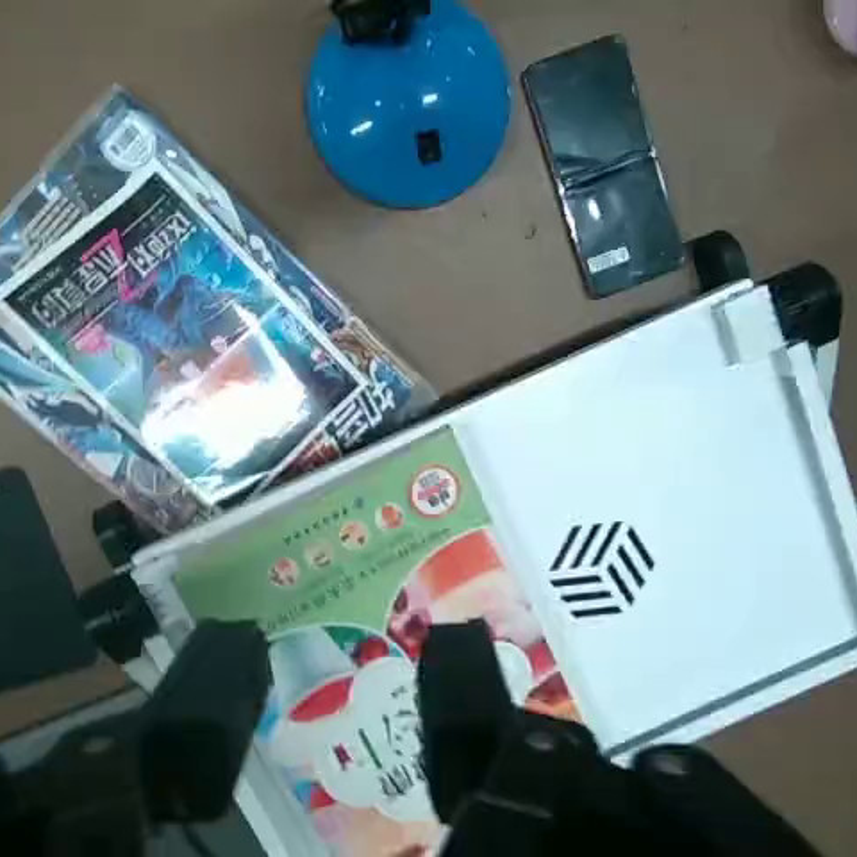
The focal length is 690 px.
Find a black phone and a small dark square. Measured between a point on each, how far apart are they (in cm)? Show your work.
Black phone: at (582, 93), depth ≈ 47.7 cm
Small dark square: at (427, 138), depth ≈ 44.5 cm
Difference across the image ≈ 11.9 cm
Depth difference = 47.7 - 44.5 = 3.2 cm
Total distance = √(difference across the image² + depth difference²) = √(11.9² + 3.2²) = 12.3 cm
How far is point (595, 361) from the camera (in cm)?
39.9
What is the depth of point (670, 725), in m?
0.447
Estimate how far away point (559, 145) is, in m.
0.482
